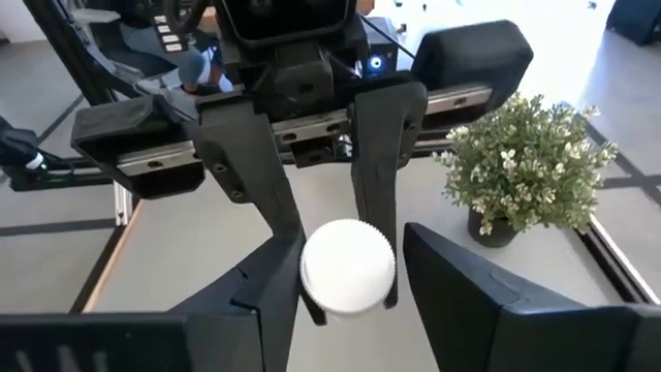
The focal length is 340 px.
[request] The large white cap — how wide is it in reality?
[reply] I'd estimate 0.025 metres.
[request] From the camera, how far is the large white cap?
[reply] 0.088 metres or so.
